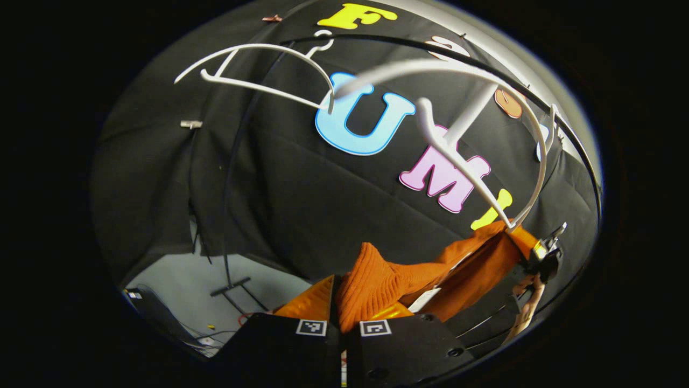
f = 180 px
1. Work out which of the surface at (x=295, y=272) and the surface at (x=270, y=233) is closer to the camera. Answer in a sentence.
Between the surface at (x=295, y=272) and the surface at (x=270, y=233), the lens is nearest to the surface at (x=270, y=233).
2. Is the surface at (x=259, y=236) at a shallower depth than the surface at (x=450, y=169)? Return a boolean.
False
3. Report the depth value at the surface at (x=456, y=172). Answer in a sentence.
Relative to the camera, the surface at (x=456, y=172) sits at a depth of 55.5 cm.
